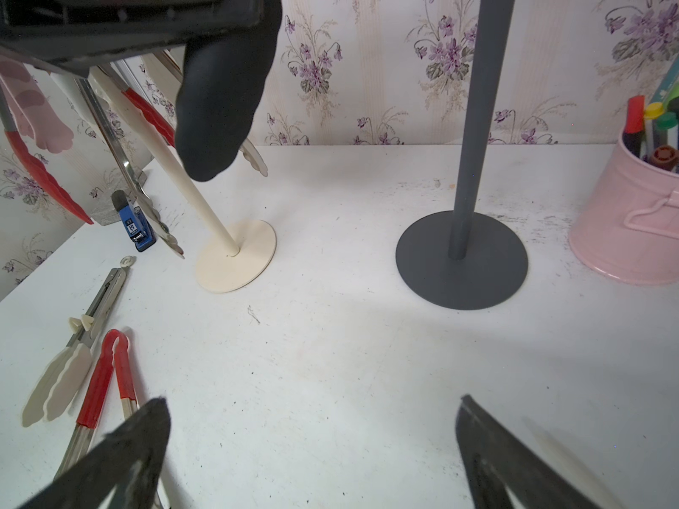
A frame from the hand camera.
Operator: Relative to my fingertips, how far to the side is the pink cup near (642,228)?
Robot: Should be 280 mm to the right.
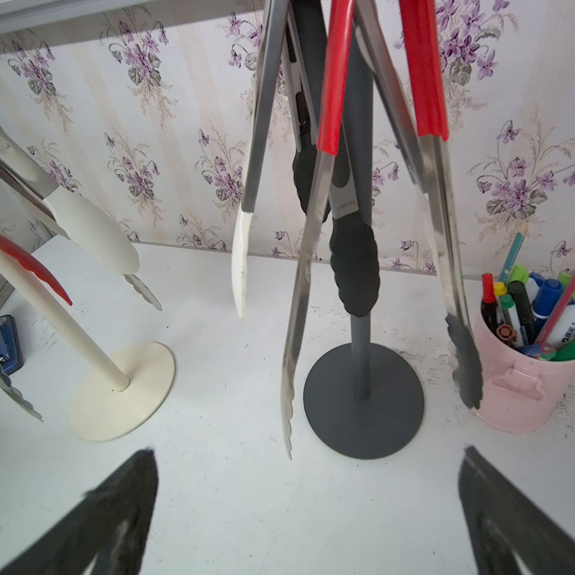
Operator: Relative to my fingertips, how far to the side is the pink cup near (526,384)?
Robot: Should be 195 mm to the right.
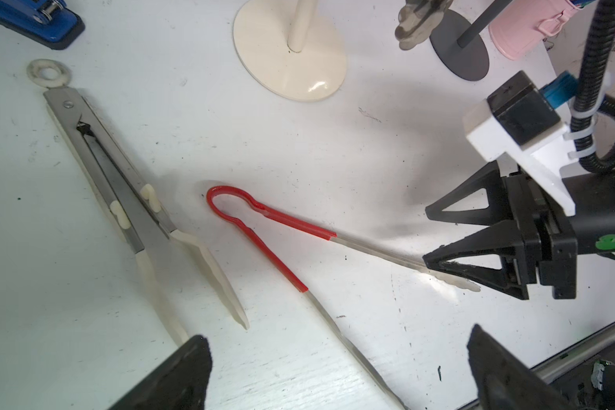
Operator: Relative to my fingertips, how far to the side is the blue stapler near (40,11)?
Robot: Should be 233 mm to the left.
